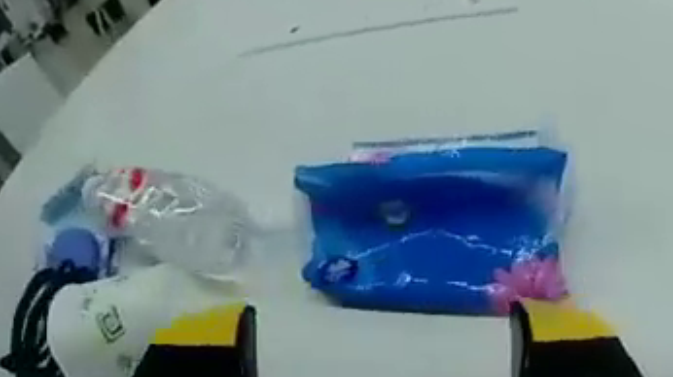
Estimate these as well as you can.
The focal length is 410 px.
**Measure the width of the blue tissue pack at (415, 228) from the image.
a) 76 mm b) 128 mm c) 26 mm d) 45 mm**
a)

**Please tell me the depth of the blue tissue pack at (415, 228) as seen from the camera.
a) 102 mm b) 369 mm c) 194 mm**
c)

